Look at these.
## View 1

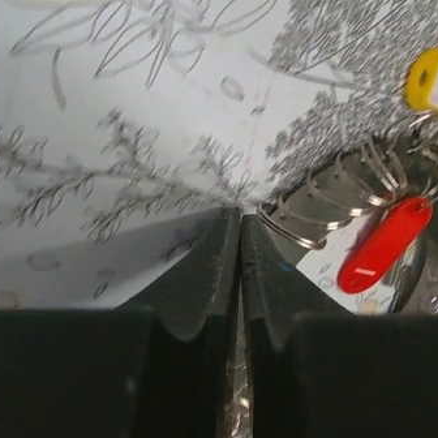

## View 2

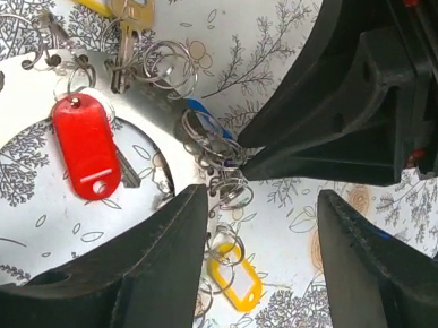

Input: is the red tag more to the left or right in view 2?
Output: Left.
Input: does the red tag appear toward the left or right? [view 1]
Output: Right.
